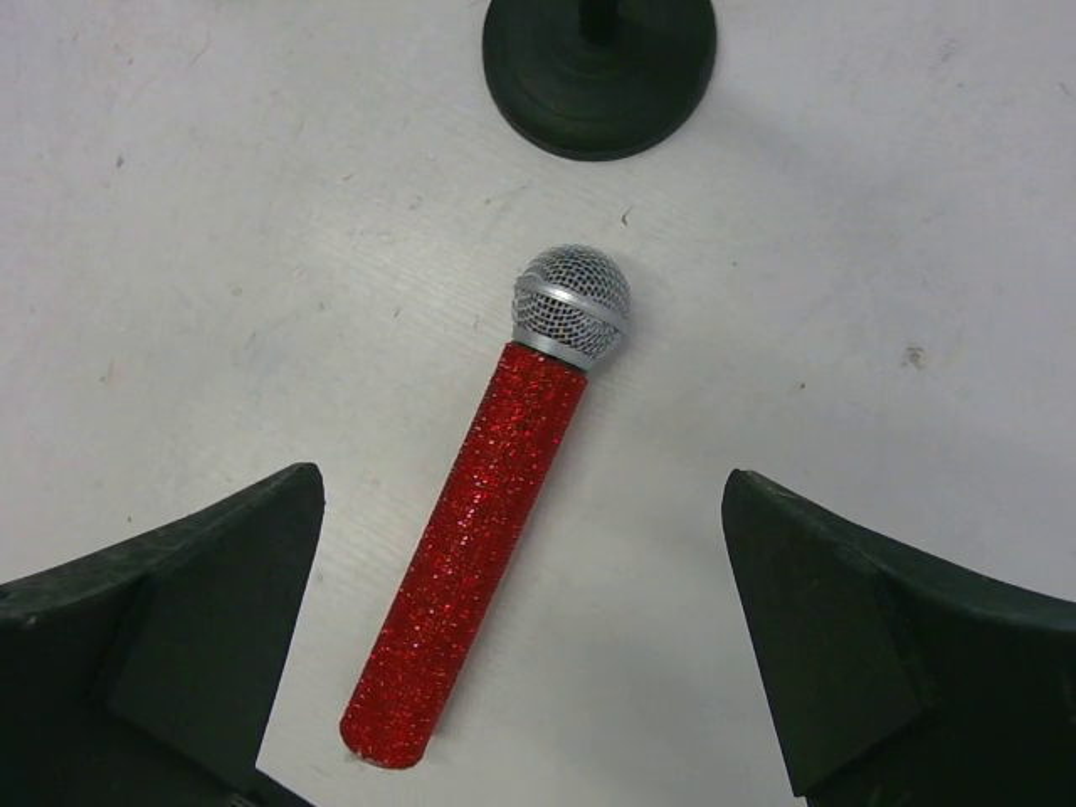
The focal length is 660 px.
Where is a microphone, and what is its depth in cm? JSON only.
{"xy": [574, 298], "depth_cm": 25.9}
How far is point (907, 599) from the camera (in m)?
0.079
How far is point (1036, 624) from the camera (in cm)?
6.3
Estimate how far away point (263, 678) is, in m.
0.117
